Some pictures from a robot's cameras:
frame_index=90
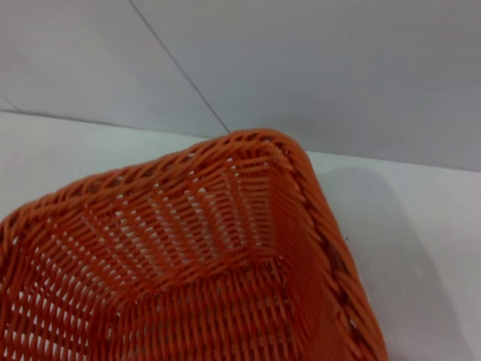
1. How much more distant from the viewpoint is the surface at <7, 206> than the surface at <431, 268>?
~19.7 cm
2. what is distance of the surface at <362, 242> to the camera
~33.9 cm
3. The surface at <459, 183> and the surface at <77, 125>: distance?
~41.6 cm
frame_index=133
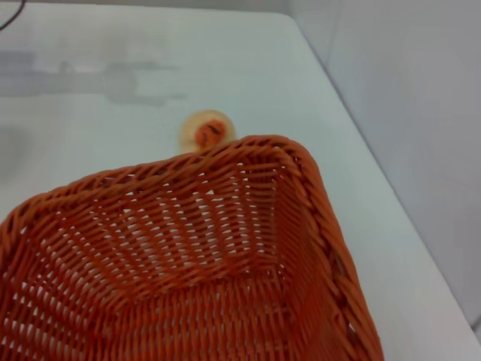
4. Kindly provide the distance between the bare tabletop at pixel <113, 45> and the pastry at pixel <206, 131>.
~27.7 cm
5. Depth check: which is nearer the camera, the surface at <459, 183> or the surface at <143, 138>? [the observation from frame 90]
The surface at <459, 183>
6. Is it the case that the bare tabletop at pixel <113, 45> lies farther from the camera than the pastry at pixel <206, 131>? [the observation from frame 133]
Yep
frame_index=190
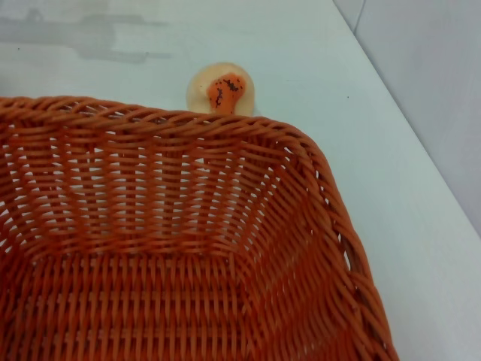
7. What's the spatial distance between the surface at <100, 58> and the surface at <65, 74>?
~4.2 cm
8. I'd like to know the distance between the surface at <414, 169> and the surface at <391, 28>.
~15.4 cm
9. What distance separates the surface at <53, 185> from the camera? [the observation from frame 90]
~49.1 cm
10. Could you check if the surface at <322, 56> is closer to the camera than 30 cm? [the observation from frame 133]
Nope
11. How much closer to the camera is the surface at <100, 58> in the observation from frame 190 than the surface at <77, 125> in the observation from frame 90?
10.3 cm
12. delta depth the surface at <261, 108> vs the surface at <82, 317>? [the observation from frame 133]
~22.3 cm
